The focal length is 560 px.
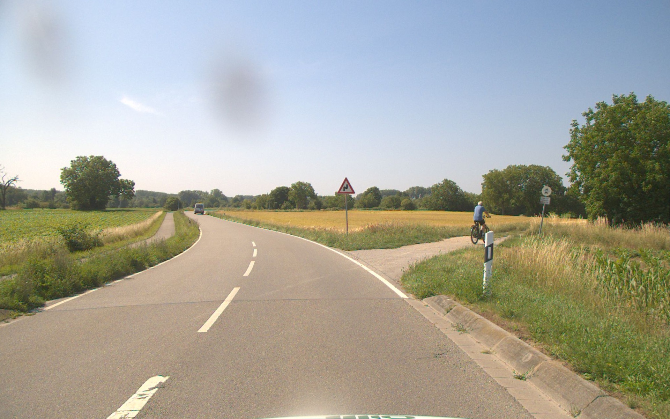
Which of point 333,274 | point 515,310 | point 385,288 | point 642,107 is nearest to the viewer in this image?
point 515,310

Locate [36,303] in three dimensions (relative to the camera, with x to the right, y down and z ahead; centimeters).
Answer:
(-525, 160, 974)

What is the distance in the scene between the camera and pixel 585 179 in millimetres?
46815

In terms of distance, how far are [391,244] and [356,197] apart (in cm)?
567

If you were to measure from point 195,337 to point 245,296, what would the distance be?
3.23 m

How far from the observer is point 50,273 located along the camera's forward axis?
1154 centimetres

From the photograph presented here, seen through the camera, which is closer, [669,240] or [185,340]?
[185,340]

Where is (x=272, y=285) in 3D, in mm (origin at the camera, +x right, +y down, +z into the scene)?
(-1399, 1543, 11568)

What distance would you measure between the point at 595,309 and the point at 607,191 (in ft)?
130

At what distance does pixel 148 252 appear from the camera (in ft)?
56.7

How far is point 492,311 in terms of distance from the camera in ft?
24.6

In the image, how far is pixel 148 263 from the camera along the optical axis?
56.3ft

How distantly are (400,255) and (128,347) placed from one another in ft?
39.9

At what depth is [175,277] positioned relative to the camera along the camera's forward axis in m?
13.7

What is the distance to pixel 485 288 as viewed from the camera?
330 inches

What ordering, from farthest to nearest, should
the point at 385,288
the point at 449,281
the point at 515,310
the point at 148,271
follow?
the point at 148,271 > the point at 385,288 > the point at 449,281 > the point at 515,310

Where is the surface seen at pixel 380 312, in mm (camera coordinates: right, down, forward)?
(586, 1490, 8299)

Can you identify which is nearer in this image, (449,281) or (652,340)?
(652,340)

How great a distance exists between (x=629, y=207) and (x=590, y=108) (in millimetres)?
8419

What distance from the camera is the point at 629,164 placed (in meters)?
44.9

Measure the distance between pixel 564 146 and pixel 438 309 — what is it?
4551 centimetres

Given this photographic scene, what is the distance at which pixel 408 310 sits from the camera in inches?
335
